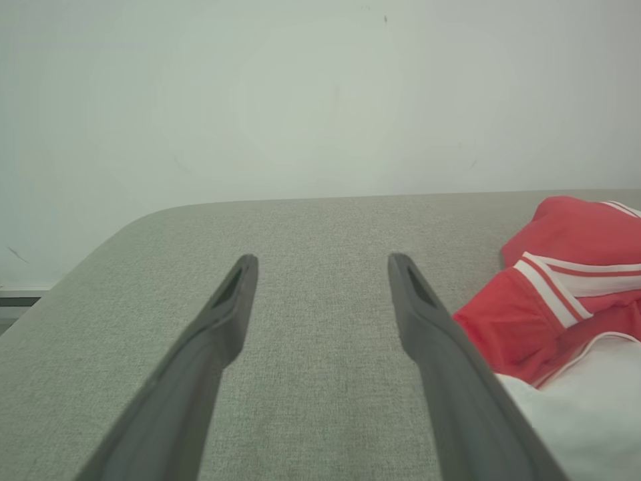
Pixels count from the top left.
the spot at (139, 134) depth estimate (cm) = 63.2
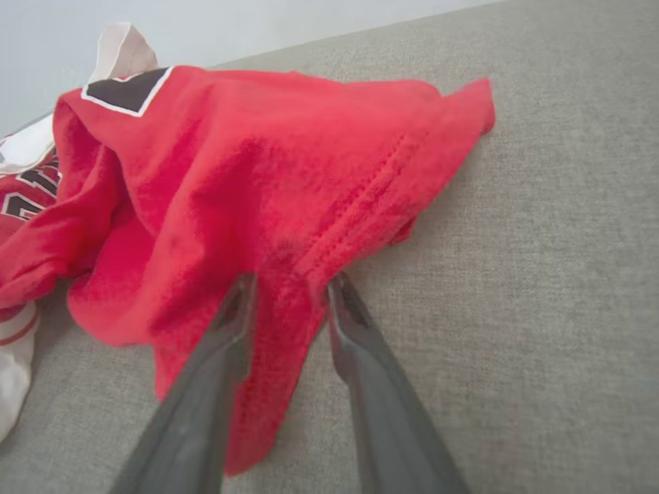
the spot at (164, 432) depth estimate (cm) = 5.9
